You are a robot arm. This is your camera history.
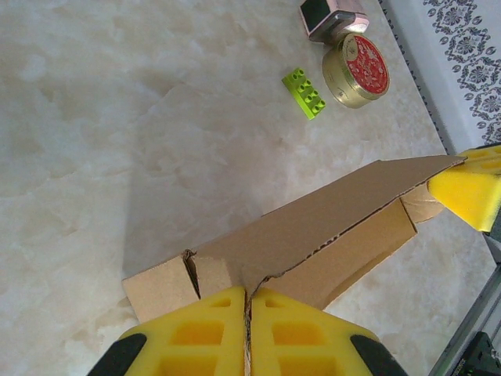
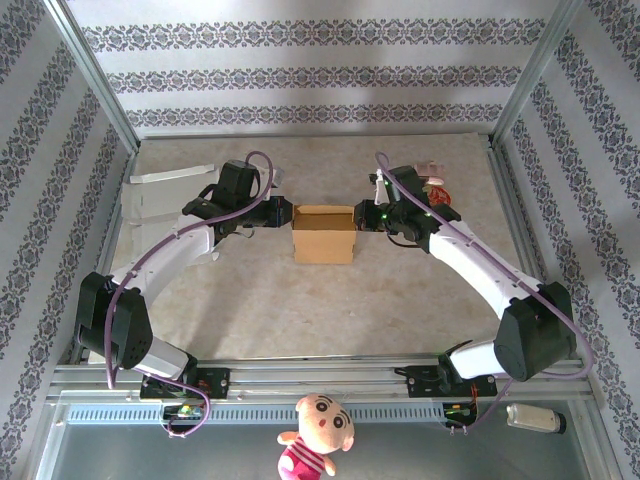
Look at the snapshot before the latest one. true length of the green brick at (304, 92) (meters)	0.06
